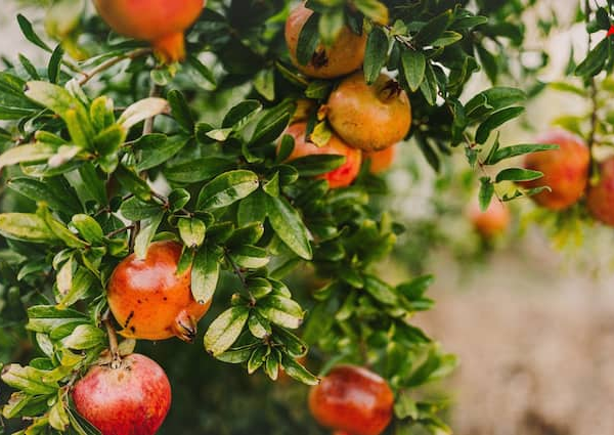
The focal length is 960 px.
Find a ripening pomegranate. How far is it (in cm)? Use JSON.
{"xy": [155, 296], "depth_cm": 69.3}
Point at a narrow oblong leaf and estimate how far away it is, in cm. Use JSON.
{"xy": [289, 226], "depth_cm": 74.7}
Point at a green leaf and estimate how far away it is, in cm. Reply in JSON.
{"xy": [518, 151], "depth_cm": 73.0}
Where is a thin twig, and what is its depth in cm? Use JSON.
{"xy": [113, 62], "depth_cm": 77.2}
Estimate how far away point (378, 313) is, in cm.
88.9
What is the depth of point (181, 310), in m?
0.710
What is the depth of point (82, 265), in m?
0.691
